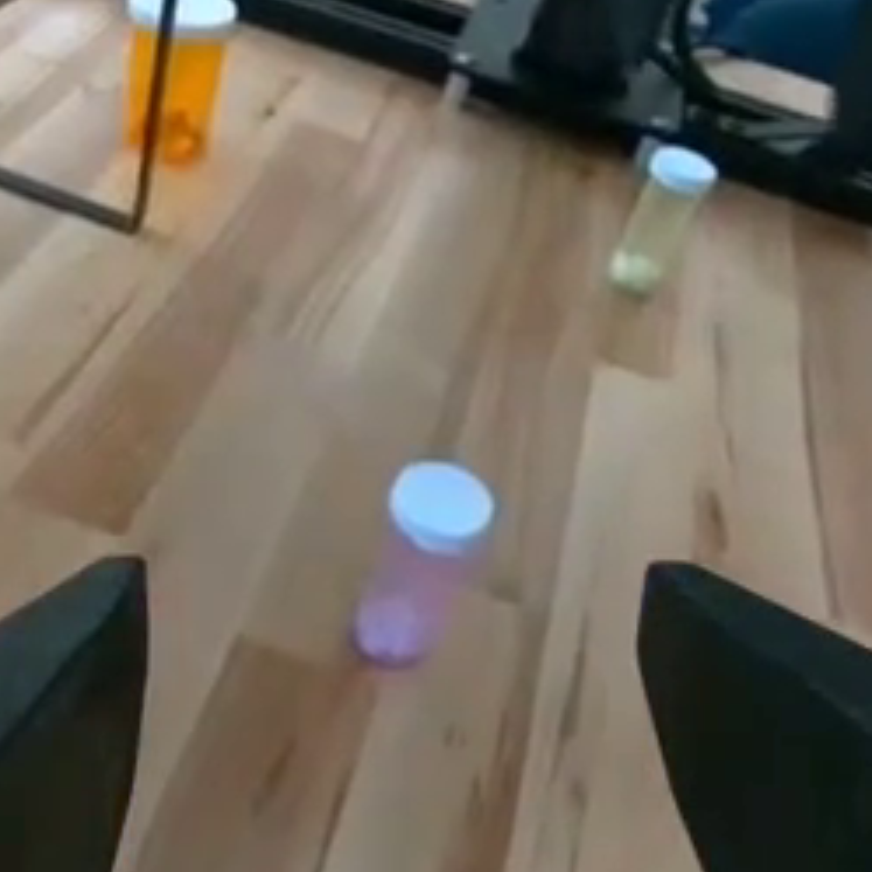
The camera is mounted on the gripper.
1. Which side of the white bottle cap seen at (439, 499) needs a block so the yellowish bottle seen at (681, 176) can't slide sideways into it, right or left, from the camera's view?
right
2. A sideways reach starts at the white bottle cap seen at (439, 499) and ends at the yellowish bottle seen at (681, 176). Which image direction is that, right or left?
right
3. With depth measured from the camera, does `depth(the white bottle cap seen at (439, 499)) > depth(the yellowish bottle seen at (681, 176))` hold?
no
